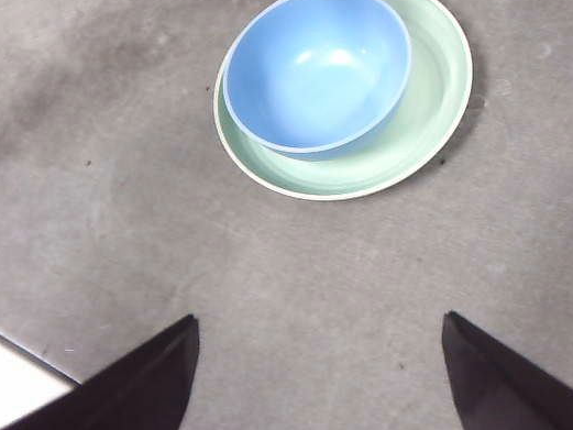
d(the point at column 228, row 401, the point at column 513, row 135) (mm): 275
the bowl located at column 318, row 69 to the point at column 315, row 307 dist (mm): 199
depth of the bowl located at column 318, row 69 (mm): 415
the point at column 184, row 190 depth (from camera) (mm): 412
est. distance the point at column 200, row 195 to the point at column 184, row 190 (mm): 16
